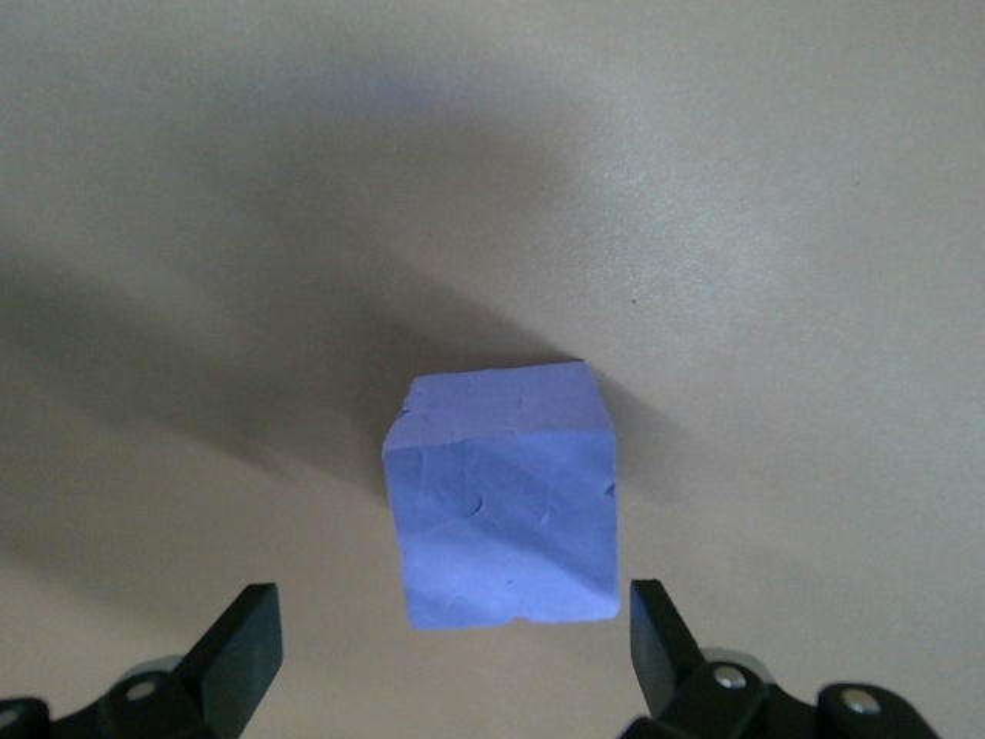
Input: In this picture, the purple block seen at (502, 496) is left of the gripper or right?
Output: Right!
Input: Looking at this photo, what's the depth of the purple block seen at (502, 496) in metres?
Output: It's about 0.155 m away.
